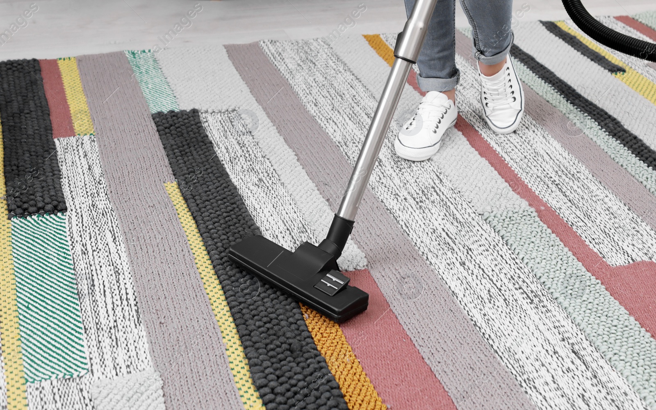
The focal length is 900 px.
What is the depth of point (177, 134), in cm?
210.6
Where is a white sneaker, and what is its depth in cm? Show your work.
Pixel: (502, 99)
Endpoints: (504, 133), (508, 56)
Span in pixels = sqrt((508 - 504)^2 + (133 - 56)^2) = 77 px
Physical span: about 18.6 cm
Distance = focal length * physical span / span in pixels = 900 * 18.6 / 77 = 217.4 cm
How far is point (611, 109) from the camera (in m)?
2.293
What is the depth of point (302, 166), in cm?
203.1
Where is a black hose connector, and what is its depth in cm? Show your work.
Pixel: (337, 236)
Endpoints: (329, 253), (344, 219)
Span in pixels = sqrt((344 - 329)^2 + (253 - 219)^2) = 37 px
Physical span: about 6.8 cm
Distance = focal length * physical span / span in pixels = 900 * 6.8 / 37 = 165.4 cm
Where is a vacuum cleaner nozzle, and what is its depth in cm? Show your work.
Pixel: (302, 275)
Endpoints: (237, 243), (365, 307)
Span in pixels = sqrt((365 - 237)^2 + (307 - 243)^2) = 143 px
Physical span: about 26.2 cm
Distance = focal length * physical span / span in pixels = 900 * 26.2 / 143 = 164.9 cm
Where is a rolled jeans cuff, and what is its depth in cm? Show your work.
Pixel: (438, 83)
Endpoints: (417, 84), (459, 80)
Span in pixels = sqrt((459 - 417)^2 + (84 - 80)^2) = 42 px
Physical span: about 10.0 cm
Distance = focal length * physical span / span in pixels = 900 * 10.0 / 42 = 214.3 cm
